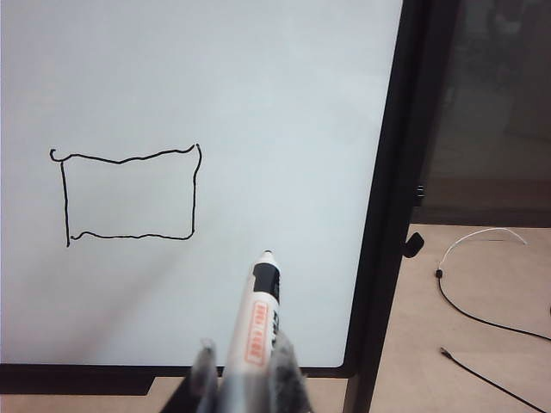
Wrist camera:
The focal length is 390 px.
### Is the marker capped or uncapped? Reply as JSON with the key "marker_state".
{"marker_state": "uncapped"}

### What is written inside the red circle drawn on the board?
The shape drawn on the board is a black, roughly rectangular outline, not a red circle, and nothing is written inside it.

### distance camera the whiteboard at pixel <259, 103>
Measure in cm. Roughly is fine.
32

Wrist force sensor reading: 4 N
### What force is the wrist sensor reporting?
4 N

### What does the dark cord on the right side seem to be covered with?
Plastic or rubber

